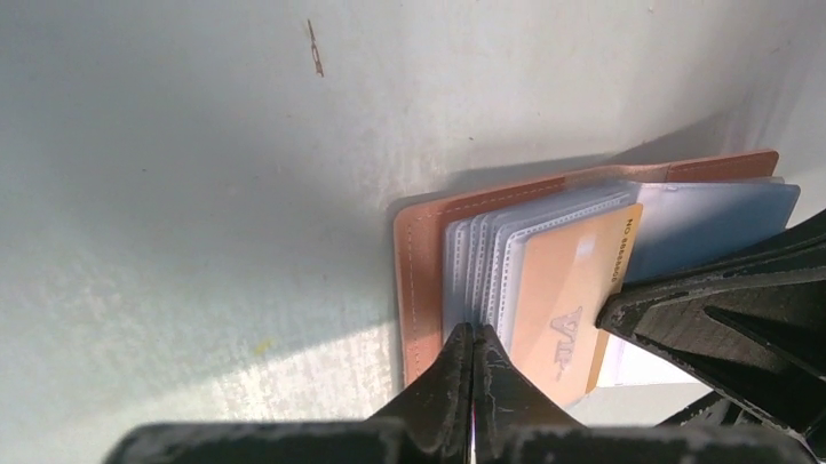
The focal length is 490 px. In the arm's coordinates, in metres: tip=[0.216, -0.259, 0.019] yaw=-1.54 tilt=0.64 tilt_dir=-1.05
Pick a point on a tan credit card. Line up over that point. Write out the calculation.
Tan credit card: pixel (574, 257)
Where the gripper would land: (448, 309)
Offset right in the picture ~ 0.037 m
Offset up in the picture ~ 0.016 m
Picture right, in the arm's axes = (cos(yaw), sin(yaw)) = (cos(-1.54), sin(-1.54)) = (0.031, -1.000)
Picture up, in the arm's axes = (-sin(yaw), cos(yaw)) = (1.000, 0.031)
Move = offset right * picture right + offset up * picture up = 0.037 * (0.031, -1.000) + 0.016 * (1.000, 0.031) = (0.017, -0.037) m
New position = tip + move = (0.216, -0.259) + (0.017, -0.037) = (0.233, -0.296) m
Length of the move = sqrt(0.017**2 + (-0.037)**2) = 0.041 m
Lined up already (within 0.02 m)? 0.041 >= 0.02, so no
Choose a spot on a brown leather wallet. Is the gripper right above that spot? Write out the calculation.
Brown leather wallet: pixel (423, 220)
Where the gripper would land: (448, 309)
Offset right in the picture ~ -0.008 m
Offset up in the picture ~ 0.036 m
Picture right, in the arm's axes = (cos(yaw), sin(yaw)) = (cos(-1.54), sin(-1.54)) = (0.031, -1.000)
Picture up, in the arm's axes = (-sin(yaw), cos(yaw)) = (1.000, 0.031)
Move = offset right * picture right + offset up * picture up = -0.008 * (0.031, -1.000) + 0.036 * (1.000, 0.031) = (0.036, 0.009) m
New position = tip + move = (0.216, -0.259) + (0.036, 0.009) = (0.252, -0.250) m
Length of the move = sqrt(0.036**2 + 0.009**2) = 0.037 m
Lined up (within 0.02 m)? 0.037 >= 0.02, so no
